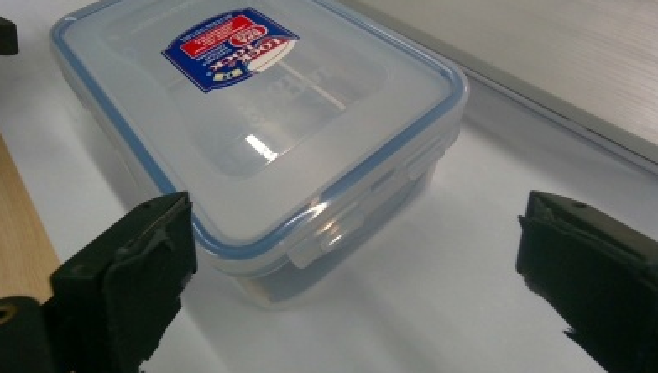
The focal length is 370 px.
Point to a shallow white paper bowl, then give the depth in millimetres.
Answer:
Not in frame
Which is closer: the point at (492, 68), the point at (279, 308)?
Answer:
point at (279, 308)
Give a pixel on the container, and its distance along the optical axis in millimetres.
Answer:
(257, 126), 149 mm
